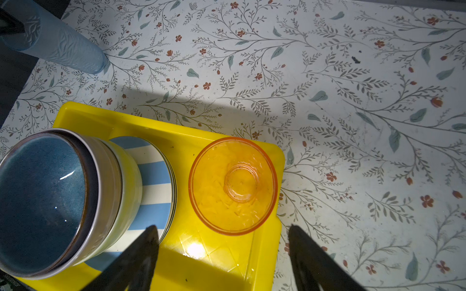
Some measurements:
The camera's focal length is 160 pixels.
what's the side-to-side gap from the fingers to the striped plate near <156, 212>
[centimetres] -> 10.5 centimetres to the left
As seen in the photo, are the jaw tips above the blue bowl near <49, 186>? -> No
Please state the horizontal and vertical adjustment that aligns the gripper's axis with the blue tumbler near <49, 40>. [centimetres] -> 31.9 centimetres to the left, 10.8 centimetres up
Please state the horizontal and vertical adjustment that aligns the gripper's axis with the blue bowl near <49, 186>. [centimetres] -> 24.4 centimetres to the left, 6.9 centimetres down
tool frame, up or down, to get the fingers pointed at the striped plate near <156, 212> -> Down
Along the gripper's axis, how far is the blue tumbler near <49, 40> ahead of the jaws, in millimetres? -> 289 millimetres
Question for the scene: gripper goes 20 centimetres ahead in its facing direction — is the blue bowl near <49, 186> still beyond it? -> No
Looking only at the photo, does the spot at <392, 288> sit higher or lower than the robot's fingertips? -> Lower
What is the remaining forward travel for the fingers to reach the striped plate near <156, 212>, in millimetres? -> 123 millimetres
